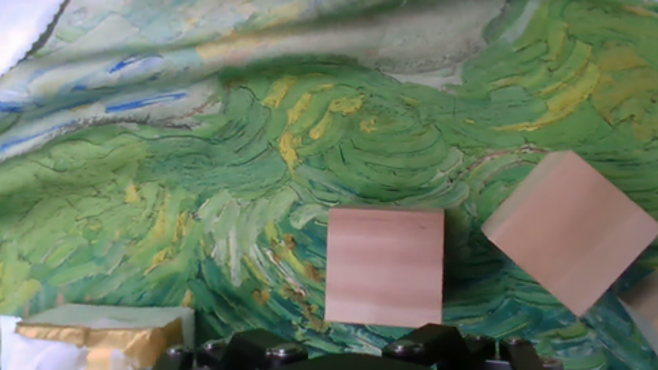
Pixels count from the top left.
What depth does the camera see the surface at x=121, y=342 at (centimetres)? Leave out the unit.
34.1

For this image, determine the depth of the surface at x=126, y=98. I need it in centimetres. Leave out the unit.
39.3

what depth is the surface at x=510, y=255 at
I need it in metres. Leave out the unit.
0.304

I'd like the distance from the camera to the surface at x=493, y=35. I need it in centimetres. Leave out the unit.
34.9

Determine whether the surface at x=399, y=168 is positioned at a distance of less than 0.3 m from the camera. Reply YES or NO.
NO

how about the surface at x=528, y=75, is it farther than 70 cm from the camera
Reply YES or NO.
NO

